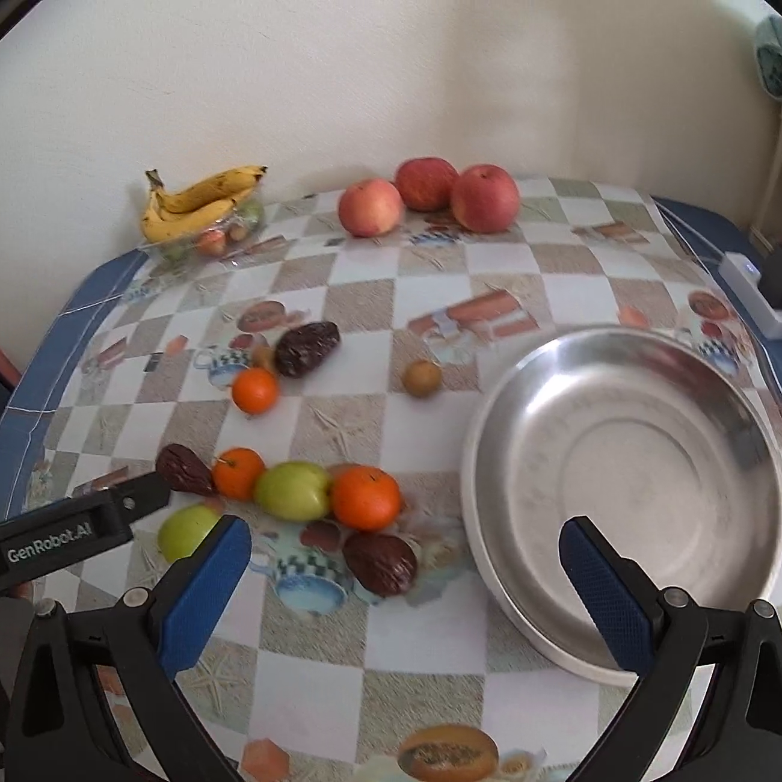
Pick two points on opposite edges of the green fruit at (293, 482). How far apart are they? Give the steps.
Physical span ≈ 3.4 cm
Edge pixels: (290, 520), (295, 461)
Apparent span = √((295 − 290)² + (520 − 461)²) = 59 px
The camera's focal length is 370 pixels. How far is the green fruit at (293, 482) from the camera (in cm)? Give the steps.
Depth = focal length × physical span / apparent span = 370 × 3.4 / 59 = 21.3 cm
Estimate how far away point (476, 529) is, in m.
0.171
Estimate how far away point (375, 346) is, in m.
0.284
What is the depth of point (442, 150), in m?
0.409
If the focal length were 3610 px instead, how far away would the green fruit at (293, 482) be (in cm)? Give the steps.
Depth = focal length × physical span / apparent span = 3610 × 3.4 / 59 = 208.0 cm
